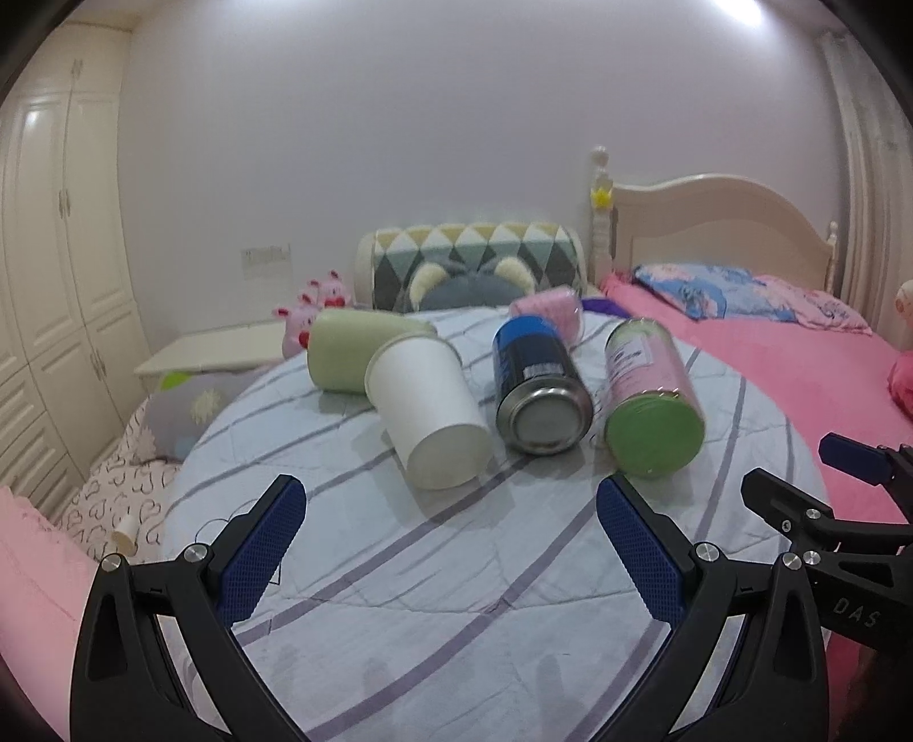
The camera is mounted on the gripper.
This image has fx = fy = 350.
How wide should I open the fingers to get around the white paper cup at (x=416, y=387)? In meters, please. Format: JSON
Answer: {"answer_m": 0.053}
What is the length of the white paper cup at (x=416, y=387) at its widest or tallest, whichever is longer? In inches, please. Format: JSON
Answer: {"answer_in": 4.1}
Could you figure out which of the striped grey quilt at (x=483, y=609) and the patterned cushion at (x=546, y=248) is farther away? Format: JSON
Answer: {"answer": "patterned cushion"}
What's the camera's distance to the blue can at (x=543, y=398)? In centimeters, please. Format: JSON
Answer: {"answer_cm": 20.4}
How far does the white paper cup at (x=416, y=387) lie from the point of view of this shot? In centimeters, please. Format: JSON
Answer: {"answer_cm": 20.4}
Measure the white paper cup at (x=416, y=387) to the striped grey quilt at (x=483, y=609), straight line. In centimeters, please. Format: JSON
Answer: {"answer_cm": 12.6}
